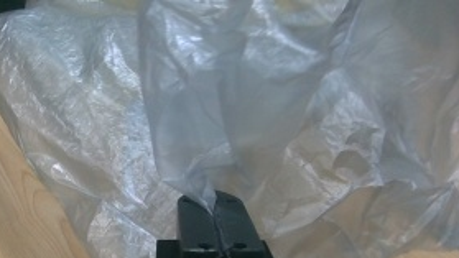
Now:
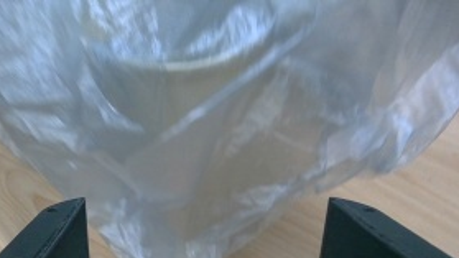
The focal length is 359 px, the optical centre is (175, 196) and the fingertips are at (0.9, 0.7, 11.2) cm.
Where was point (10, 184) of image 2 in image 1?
[37, 206]
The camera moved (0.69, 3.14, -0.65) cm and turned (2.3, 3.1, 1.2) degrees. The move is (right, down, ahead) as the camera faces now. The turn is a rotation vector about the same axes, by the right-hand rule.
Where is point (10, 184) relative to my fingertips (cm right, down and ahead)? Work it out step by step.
Same point in image 1: (37, 206)
Lens distortion: small
With the camera's turn undone = (37, 206) rotated by (-2.3, -3.1, -1.2) degrees = (14, 224)
Parallax in y = 224 − 184 = 40 px
Pixels from centre = 224 − 196 = 28 px
Depth = (focal length × move down − pixels from centre × move ahead) ÷ parallax = (359 × 3.14 − 28 × (-0.65)) ÷ 40 = (1127.26 − (-18.2)) ÷ 40 = 1145.46 ÷ 40 = 28.6 cm
Right of the camera = (x − centre x) × depth ÷ focal length = (10 − 175) × 28.6 ÷ 359 = -13.1 cm
Down from the camera = (y − centre y) × depth ÷ focal length = (184 − 196) × 28.6 ÷ 359 = -1.0 cm
From the fingertips = (right, down, depth) − fingertips = (-13.1, -1.0, 28.6) − (0.9, 0.7, 11.2) = (-14.0, -1.7, 17.4) cm
Is that point where the fingertips would close? no
